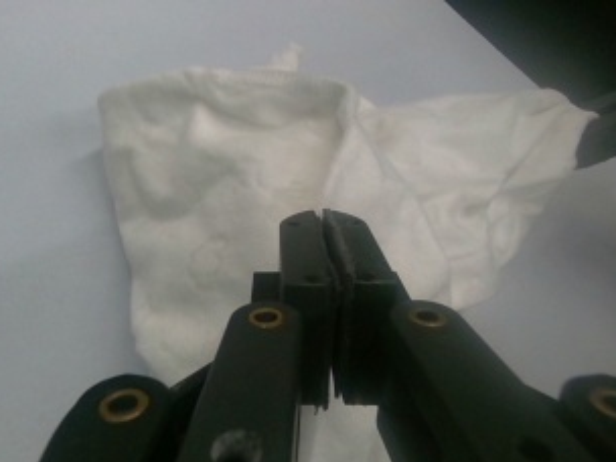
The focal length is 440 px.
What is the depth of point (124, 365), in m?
0.170
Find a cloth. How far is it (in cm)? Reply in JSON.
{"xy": [242, 146], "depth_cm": 19.1}
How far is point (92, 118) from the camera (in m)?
0.217
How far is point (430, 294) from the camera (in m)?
0.178
